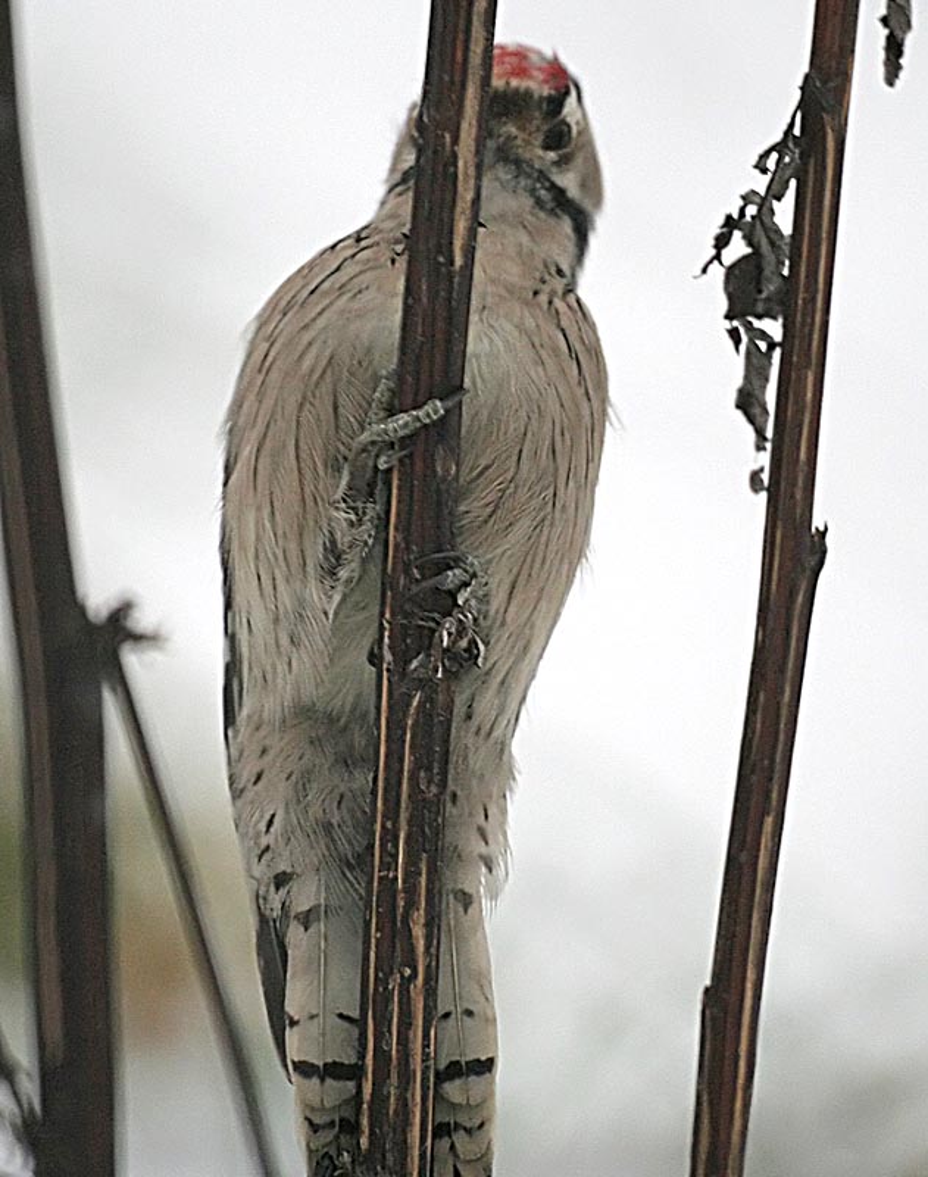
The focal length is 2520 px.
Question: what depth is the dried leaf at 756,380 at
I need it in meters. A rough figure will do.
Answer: 0.32

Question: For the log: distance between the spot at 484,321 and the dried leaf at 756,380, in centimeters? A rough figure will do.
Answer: 10

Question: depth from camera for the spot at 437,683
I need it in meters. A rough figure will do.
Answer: 0.32

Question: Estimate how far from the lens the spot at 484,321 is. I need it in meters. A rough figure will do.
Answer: 0.41

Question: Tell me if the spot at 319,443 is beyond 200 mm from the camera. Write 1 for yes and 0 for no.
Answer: 1

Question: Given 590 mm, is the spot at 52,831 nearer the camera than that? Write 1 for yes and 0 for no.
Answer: 1

